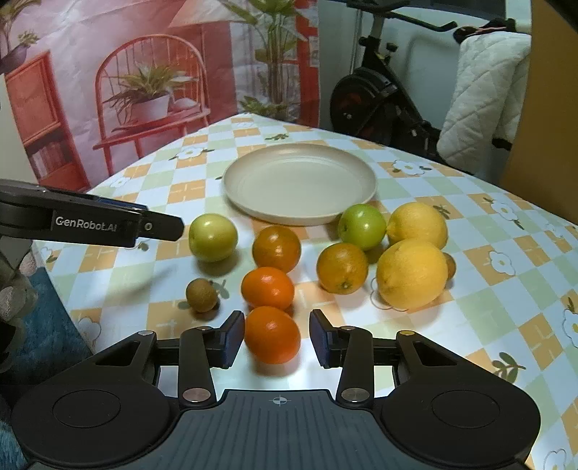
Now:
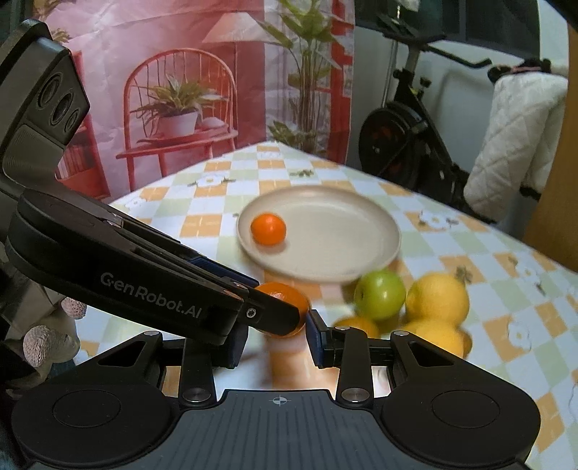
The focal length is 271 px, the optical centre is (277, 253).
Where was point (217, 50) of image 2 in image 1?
[183, 33]
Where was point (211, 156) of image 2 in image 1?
[187, 134]
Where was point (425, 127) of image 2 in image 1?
[395, 90]
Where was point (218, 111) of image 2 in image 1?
[189, 92]
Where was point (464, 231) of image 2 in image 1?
[438, 176]
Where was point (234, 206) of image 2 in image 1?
[216, 171]
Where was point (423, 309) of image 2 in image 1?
[404, 233]
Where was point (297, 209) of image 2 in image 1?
[276, 166]
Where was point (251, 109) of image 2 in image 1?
[222, 87]
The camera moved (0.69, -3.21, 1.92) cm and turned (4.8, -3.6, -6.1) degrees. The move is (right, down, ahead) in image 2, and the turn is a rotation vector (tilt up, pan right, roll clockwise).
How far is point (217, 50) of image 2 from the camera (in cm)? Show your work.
Match in image 1: (183, 33)
Lens distortion: too large to triangulate
Depth ≈ 72.3 cm
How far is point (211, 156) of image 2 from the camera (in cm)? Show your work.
Match in image 1: (187, 134)
Lens distortion: too large to triangulate
Depth ≈ 97.5 cm
